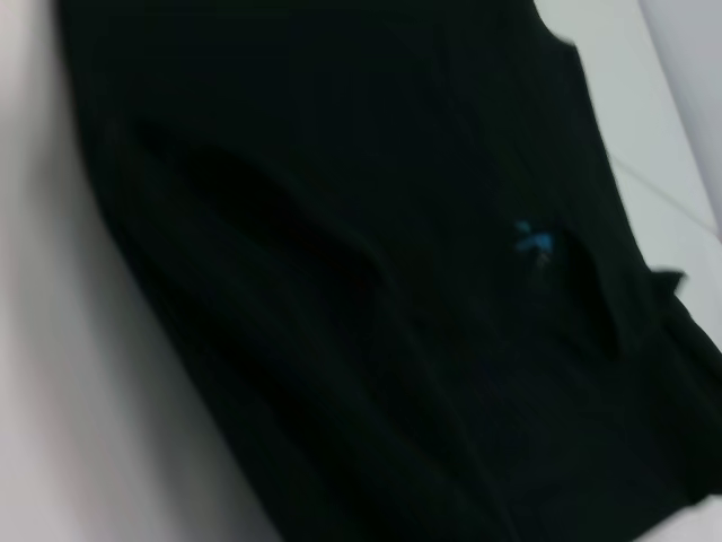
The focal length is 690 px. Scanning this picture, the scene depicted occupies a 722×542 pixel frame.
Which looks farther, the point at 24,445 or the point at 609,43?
the point at 609,43

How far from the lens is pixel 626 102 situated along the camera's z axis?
2.391 ft

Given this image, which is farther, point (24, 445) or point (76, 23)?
point (76, 23)

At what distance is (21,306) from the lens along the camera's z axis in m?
0.179

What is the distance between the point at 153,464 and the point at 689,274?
63.3 centimetres

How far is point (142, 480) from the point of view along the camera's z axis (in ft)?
0.622

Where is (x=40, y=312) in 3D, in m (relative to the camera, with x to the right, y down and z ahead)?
(-0.082, 0.010, 0.183)

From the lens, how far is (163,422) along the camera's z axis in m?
0.201

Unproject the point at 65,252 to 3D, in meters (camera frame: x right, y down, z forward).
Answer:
(-0.081, -0.006, 0.195)

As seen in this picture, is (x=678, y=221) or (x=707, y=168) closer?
(x=678, y=221)

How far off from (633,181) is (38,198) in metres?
0.578

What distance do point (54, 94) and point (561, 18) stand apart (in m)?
0.553

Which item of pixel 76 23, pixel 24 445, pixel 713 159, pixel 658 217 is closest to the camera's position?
pixel 24 445

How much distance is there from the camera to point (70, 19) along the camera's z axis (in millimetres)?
224

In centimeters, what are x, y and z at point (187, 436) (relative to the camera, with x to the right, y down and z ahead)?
(-4.9, 4.8, 20.6)

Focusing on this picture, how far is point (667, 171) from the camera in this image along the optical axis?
0.767 metres

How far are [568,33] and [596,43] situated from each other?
0.088 m

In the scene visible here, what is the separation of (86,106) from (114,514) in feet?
0.403

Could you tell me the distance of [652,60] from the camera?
0.905 meters

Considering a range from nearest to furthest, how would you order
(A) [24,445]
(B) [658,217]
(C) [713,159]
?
(A) [24,445], (B) [658,217], (C) [713,159]

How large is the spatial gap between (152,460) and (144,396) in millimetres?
18

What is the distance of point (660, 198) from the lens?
707 mm

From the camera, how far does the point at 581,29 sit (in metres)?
0.686
